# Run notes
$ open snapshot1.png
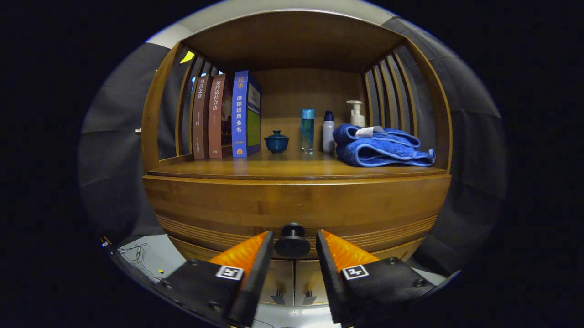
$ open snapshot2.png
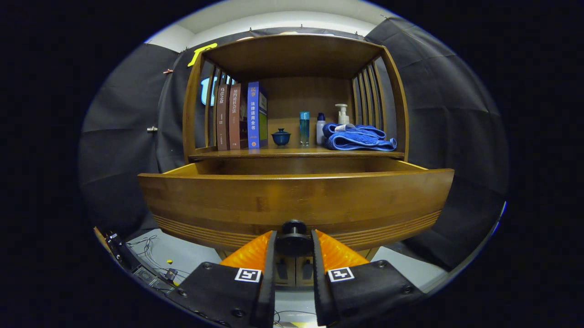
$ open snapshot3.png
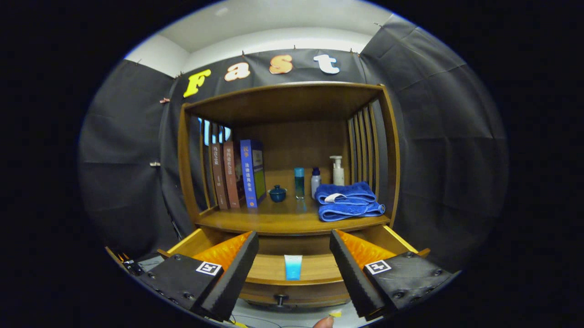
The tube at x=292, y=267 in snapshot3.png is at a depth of 28.6 centimeters.
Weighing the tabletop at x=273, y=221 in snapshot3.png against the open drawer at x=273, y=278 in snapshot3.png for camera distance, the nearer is the open drawer.
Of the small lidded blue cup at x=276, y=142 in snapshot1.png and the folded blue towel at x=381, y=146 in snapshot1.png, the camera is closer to the folded blue towel.
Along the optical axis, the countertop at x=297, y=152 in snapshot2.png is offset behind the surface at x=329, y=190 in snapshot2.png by 16.5 centimeters.
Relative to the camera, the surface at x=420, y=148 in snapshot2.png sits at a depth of 63.4 centimeters.
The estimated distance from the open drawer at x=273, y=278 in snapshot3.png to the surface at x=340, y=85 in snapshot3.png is 52.0 centimeters.
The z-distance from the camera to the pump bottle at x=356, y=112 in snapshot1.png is 38.0 centimeters.
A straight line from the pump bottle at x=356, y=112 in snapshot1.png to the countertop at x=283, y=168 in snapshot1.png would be 32.0 centimeters long.
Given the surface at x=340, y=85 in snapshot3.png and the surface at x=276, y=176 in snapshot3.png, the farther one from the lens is the surface at x=276, y=176 in snapshot3.png.
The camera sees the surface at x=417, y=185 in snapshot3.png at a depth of 64.7 centimeters.
